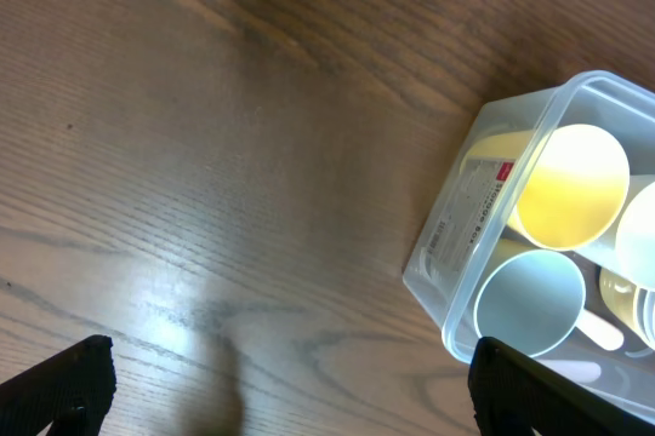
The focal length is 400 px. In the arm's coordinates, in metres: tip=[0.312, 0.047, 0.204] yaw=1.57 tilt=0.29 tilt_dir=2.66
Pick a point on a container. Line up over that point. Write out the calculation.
Container: pixel (597, 101)
Going straight down, the gripper lands at: (247, 207)
Gap right in the picture ≈ 0.200 m
Gap up in the picture ≈ 0.077 m
Picture right, in the arm's axes = (cos(yaw), sin(yaw)) = (cos(1.57), sin(1.57)) = (0.001, 1.000)
Picture up, in the arm's axes = (-sin(yaw), cos(yaw)) = (-1.000, 0.001)
Move = gap right × picture right + gap up × picture up = 0.200 × (0.001, 1.000) + 0.077 × (-1.000, 0.001) = (-0.077, 0.200) m
Goal = tip + move = (0.312, 0.047) + (-0.077, 0.200) = (0.235, 0.247) m
Length of the move = √((-0.077)² + 0.200²) = 0.214 m
Lined up before moving (within 0.02 m)? 0.214 ≥ 0.02, so no
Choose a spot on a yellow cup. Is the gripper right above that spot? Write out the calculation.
Yellow cup: pixel (573, 195)
Going straight down, the gripper lands at: (247, 207)
Gap right in the picture ≈ 0.207 m
Gap up in the picture ≈ 0.019 m
Picture right, in the arm's axes = (cos(yaw), sin(yaw)) = (cos(1.57), sin(1.57)) = (0.001, 1.000)
Picture up, in the arm's axes = (-sin(yaw), cos(yaw)) = (-1.000, 0.001)
Move = gap right × picture right + gap up × picture up = 0.207 × (0.001, 1.000) + 0.019 × (-1.000, 0.001) = (-0.019, 0.207) m
Goal = tip + move = (0.312, 0.047) + (-0.019, 0.207) = (0.293, 0.254) m
Length of the move = √((-0.019)² + 0.207²) = 0.208 m
Lined up (within 0.02 m)? 0.208 ≥ 0.02, so no
